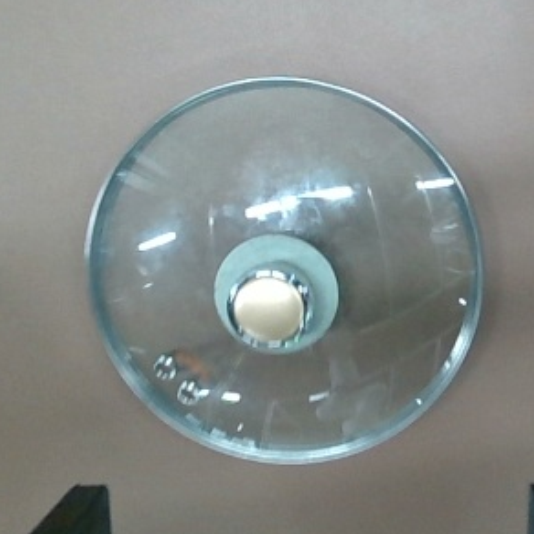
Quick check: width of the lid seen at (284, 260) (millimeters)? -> 237
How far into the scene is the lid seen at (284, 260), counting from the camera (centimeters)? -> 39.4
